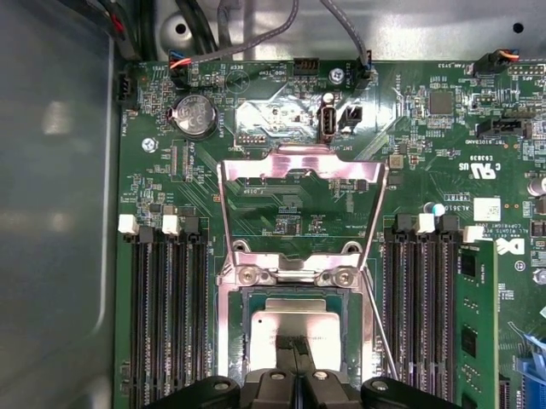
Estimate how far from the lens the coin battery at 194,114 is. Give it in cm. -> Looks like 16.5 cm.
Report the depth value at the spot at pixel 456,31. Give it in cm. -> Around 18.2 cm.
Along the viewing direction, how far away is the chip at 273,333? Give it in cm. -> It's roughly 15.8 cm from the lens.
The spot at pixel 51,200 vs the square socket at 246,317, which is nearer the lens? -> The spot at pixel 51,200.
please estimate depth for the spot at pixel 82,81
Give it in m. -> The depth is 0.145 m.
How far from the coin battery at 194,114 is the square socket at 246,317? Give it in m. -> Close to 0.102 m.
